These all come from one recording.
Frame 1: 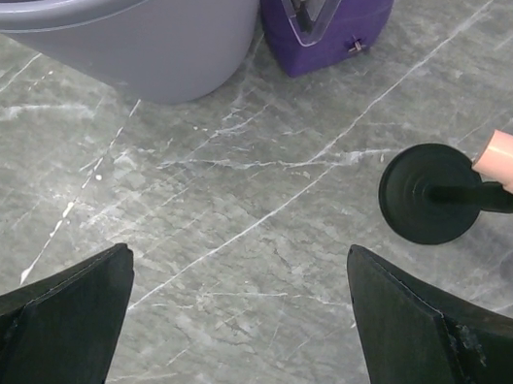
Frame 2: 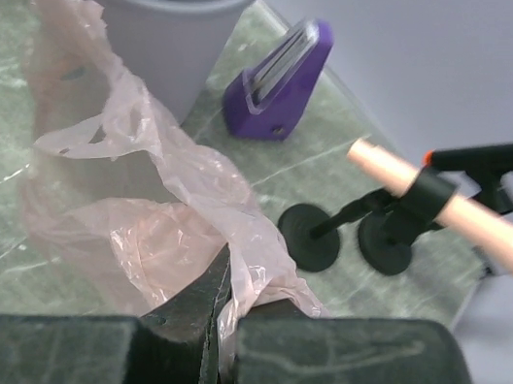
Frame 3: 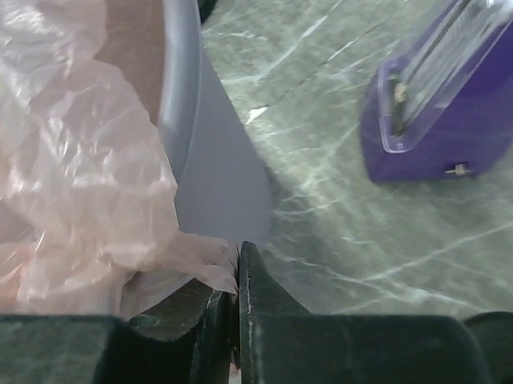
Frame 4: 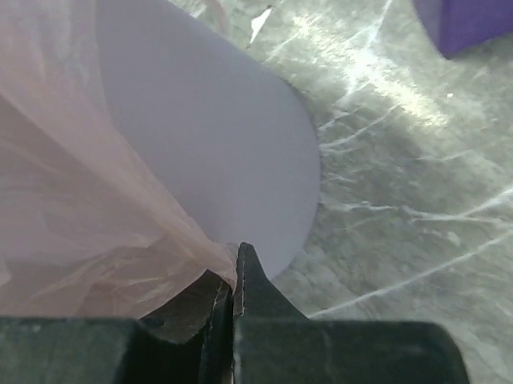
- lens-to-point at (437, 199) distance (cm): 23
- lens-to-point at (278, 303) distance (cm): 9
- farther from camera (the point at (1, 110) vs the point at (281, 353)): point at (1, 110)
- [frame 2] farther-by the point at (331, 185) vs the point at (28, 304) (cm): 23
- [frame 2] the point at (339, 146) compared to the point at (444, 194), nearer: point at (444, 194)
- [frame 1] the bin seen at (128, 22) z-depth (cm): 18
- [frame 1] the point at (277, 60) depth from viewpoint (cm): 42
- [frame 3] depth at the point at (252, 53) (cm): 41
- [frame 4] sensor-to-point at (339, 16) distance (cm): 26
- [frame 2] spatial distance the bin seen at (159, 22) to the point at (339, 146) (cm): 43
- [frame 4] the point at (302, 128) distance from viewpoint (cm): 25
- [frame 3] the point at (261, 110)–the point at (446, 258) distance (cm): 23
